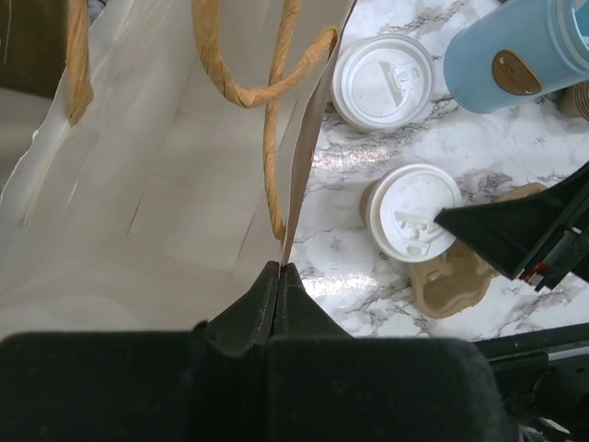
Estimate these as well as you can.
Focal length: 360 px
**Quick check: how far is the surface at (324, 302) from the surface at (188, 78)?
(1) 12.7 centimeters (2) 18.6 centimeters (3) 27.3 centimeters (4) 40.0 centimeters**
3

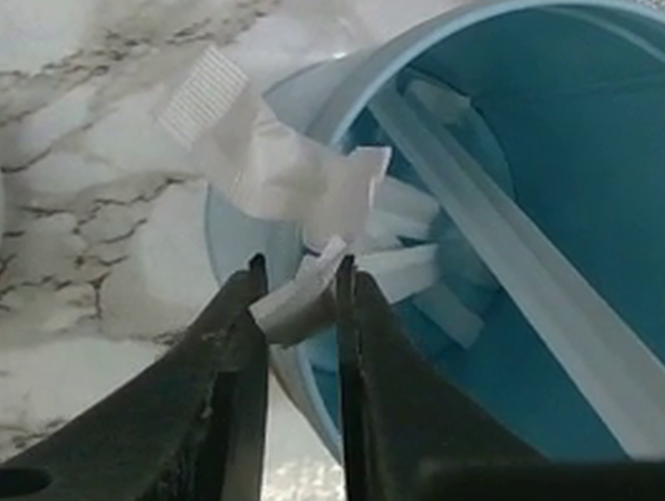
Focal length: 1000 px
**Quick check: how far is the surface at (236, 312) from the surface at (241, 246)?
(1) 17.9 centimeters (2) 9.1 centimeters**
1

